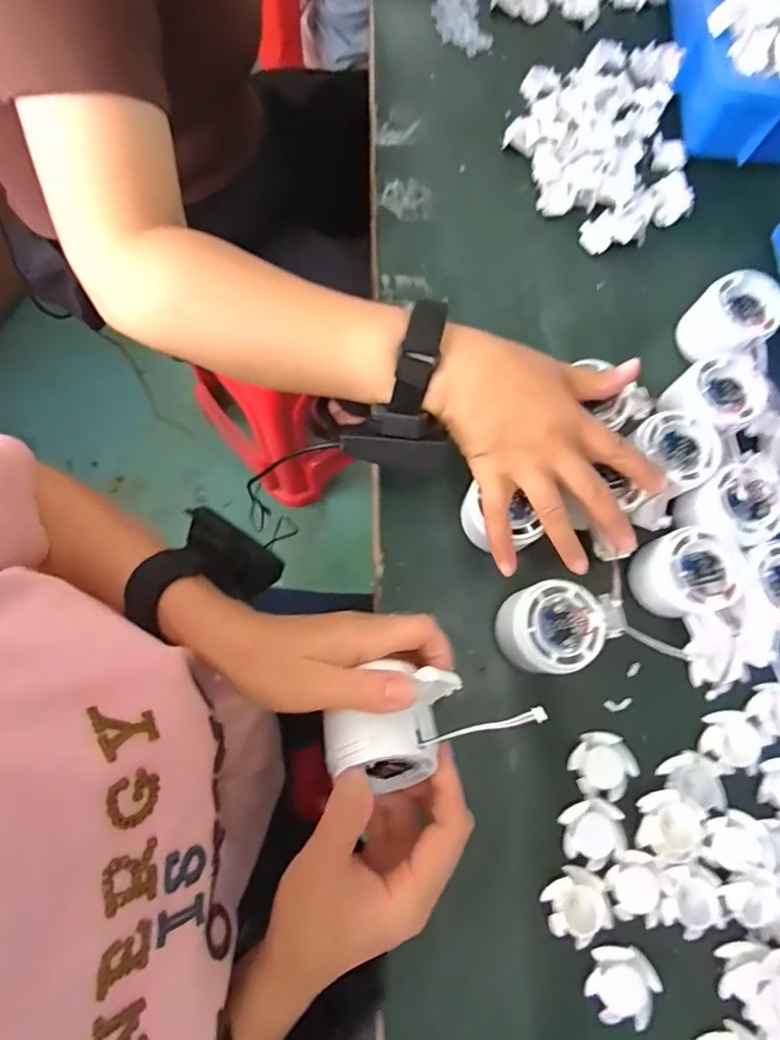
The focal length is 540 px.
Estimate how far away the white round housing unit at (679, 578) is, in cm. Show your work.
Edge pixels: (627, 575), (745, 576)
Physical span ≈ 8.4 cm
Span in the image = √((745 - 627)² + (576 - 575)²) = 118 px
Depth = focal length × physical span / span in the image = 540 × 8.4 / 118 = 38.4 cm
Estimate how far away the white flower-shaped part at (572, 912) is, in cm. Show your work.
Edge pixels: (576, 865), (577, 949)
Physical span ≈ 5.4 cm
Span in the image = √((577 - 576)² + (949 - 865)²) = 84 px
Depth = focal length × physical span / span in the image = 540 × 5.4 / 84 = 34.7 cm
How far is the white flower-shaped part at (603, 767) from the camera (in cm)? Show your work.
Edge pixels: (567, 766), (639, 767)
Physical span ≈ 4.9 cm
Span in the image = √((639 - 567)² + (767 - 766)²) = 72 px
Depth = focal length × physical span / span in the image = 540 × 4.9 / 72 = 36.8 cm
